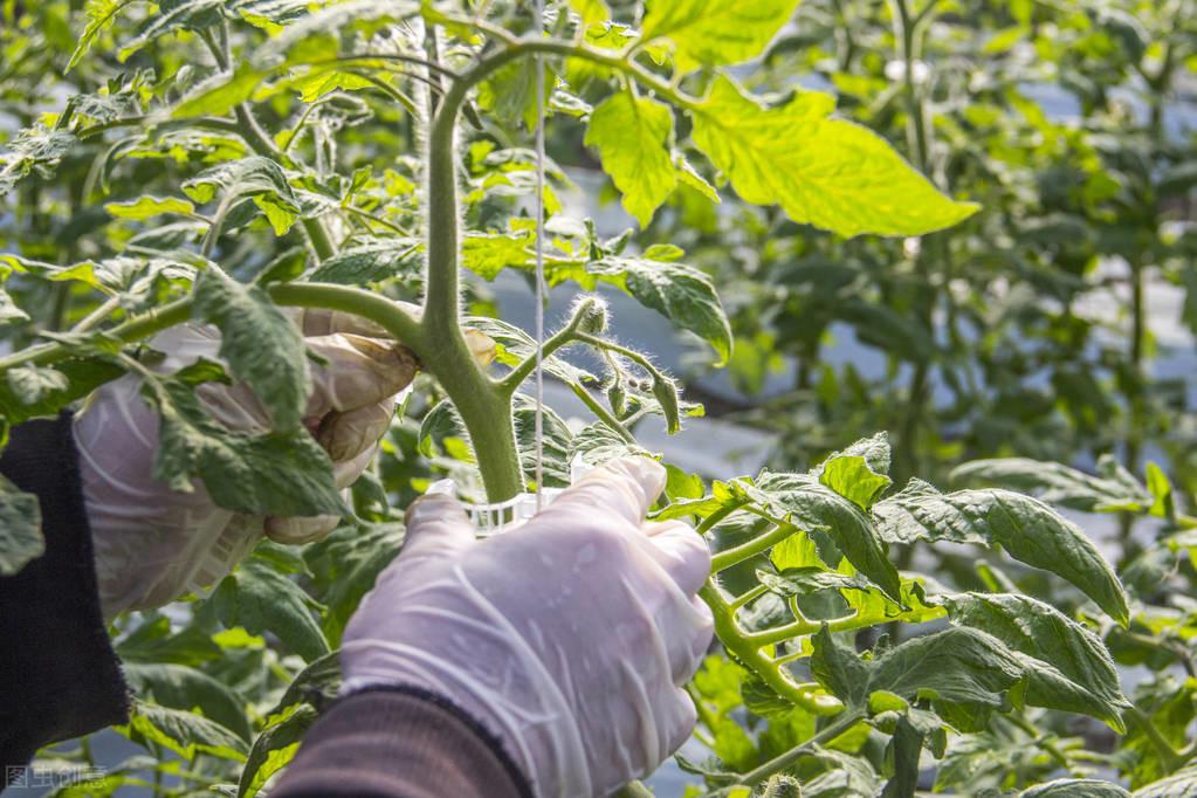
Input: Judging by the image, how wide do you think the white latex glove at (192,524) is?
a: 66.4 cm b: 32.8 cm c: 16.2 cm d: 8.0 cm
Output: d: 8.0 cm
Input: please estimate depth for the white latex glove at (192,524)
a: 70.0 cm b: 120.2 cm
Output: a: 70.0 cm
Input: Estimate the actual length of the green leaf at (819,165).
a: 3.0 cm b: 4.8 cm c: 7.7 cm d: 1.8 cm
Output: c: 7.7 cm
